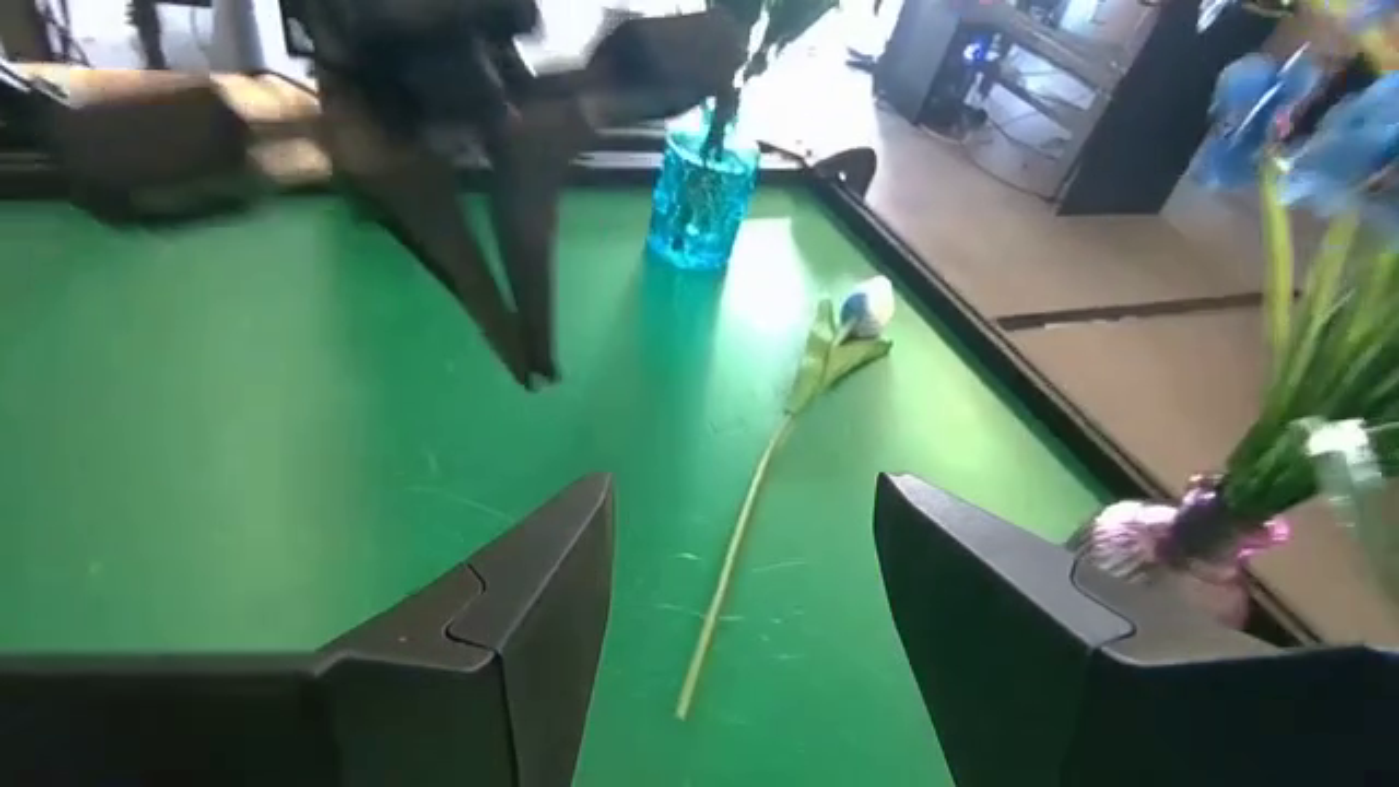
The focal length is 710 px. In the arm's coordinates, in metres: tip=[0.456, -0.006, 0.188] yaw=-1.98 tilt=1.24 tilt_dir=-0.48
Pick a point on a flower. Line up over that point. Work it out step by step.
Flower: at (860, 311)
Spot straight below the gripper: below the image
Error right in the image ≈ 0.140 m
Error up in the image ≈ 0.338 m
Image right, in the arm's axes = (cos(yaw), sin(yaw)) = (cos(-1.98), sin(-1.98)) = (-0.398, -0.917)
Image up, in the arm's axes = (-sin(yaw), cos(yaw)) = (0.917, -0.398)
Move = error right * image right + error up * image up = 0.140 * (-0.398, -0.917) + 0.338 * (0.917, -0.398) = (0.254, -0.263) m
Goal = tip + move = (0.456, -0.006) + (0.254, -0.263) = (0.710, -0.269) m
Distance to move = sqrt(0.254^2 + (-0.263)^2) = 0.366 m
Already lined up (within 0.02 m)? 0.366 >= 0.02, so no
